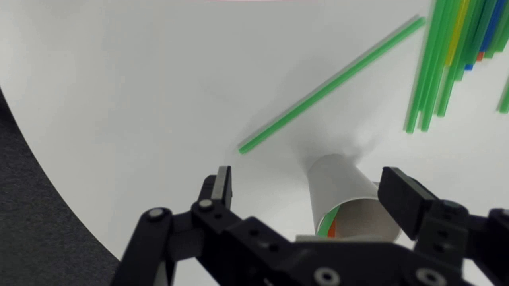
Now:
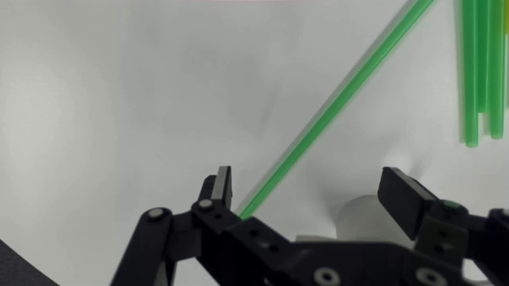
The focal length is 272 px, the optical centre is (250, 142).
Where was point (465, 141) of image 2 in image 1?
[406, 129]
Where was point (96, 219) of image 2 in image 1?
[120, 121]
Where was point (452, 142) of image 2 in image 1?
[399, 127]
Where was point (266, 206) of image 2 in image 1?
[264, 144]
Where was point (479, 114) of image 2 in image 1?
[419, 112]
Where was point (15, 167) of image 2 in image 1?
[69, 53]
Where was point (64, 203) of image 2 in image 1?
[97, 99]
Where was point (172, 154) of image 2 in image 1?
[211, 82]
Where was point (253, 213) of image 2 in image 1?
[253, 148]
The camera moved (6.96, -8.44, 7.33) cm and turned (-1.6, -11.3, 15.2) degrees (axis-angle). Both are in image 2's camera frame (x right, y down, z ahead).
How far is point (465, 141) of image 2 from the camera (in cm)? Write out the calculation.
Match in image 1: (406, 129)
Lens distortion: small
With the camera's turn undone = (406, 129) rotated by (1.6, 11.3, -15.2) degrees = (476, 64)
Shift in y = 64 - 141 = -77 px
Pixels from centre = 64 - 142 = -78 px
Depth = (focal length * move down - pixels from centre * move ahead) / shift = (272 * (-8.44) - (-78) * 7.33) / (-77) = (-2295.68 - (-571.74)) / (-77) = -1723.94 / (-77) = 22.4 cm
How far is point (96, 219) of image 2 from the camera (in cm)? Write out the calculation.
Match in image 1: (120, 121)
Lens distortion: small
With the camera's turn undone = (120, 121) rotated by (1.6, 11.3, -15.2) degrees = (179, 141)
Shift in x = 179 - 96 = 83 px
Pixels from centre = 179 - 250 = -71 px
Depth = (focal length * move right - pixels from centre * move ahead) / shift = (272 * 6.96 - (-71) * 7.33) / 83 = (1893.12 - (-520.43)) / 83 = 2413.55 / 83 = 29.1 cm
